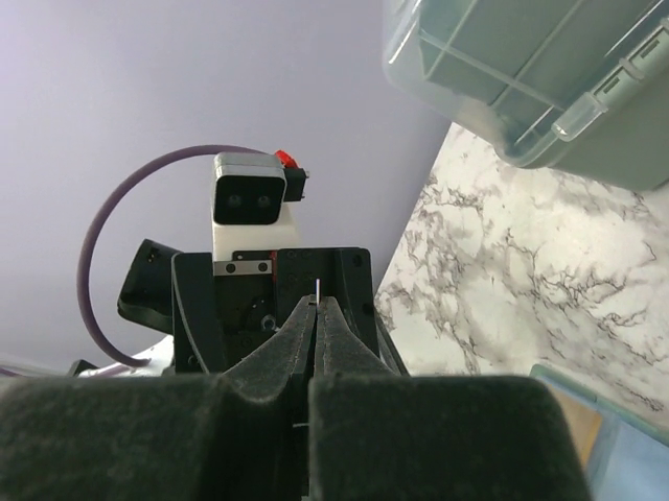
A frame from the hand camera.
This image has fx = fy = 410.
Checking: how far is point (211,34) from my camera right now?
57.9 cm.
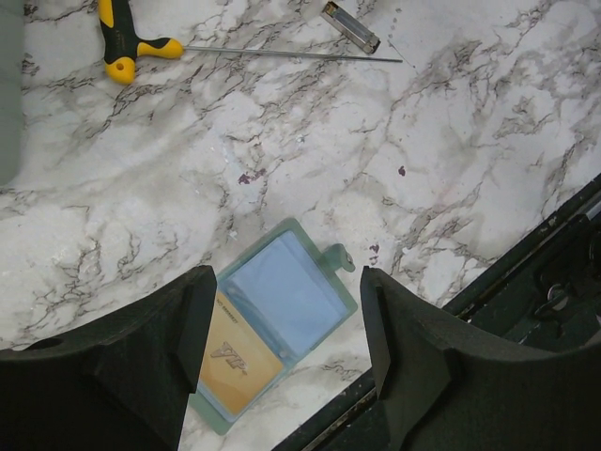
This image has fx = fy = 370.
Checking: how far is point (40,284) from my camera right now?
26.2 cm.
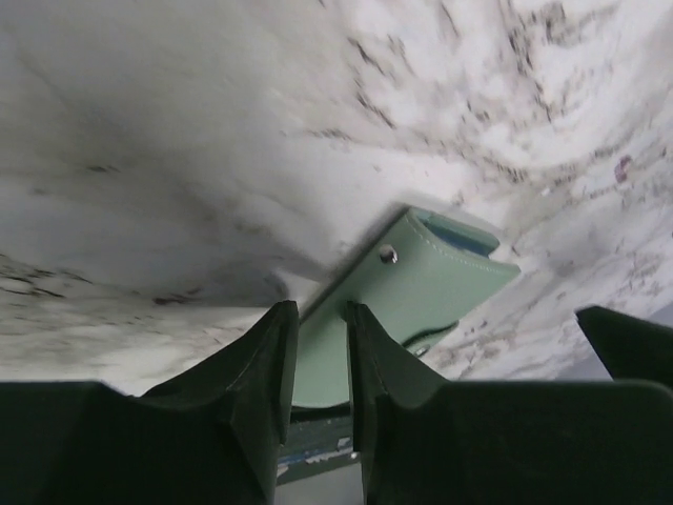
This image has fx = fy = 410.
Checking: how far is point (454,48) from my camera right now?
10.0 cm.
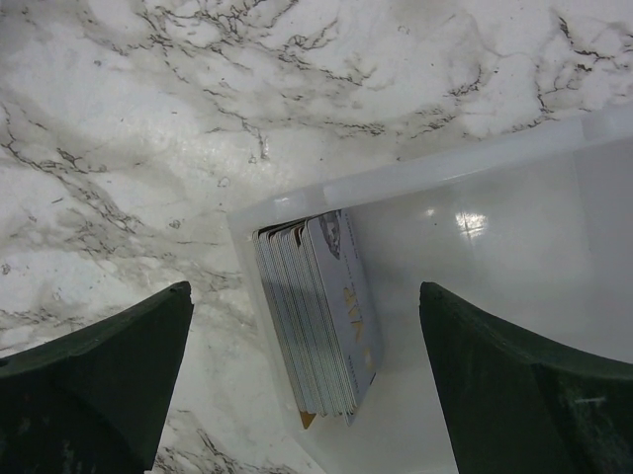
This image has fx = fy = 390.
Checking: how far is point (71,23) from my camera right now?
22.4 cm.
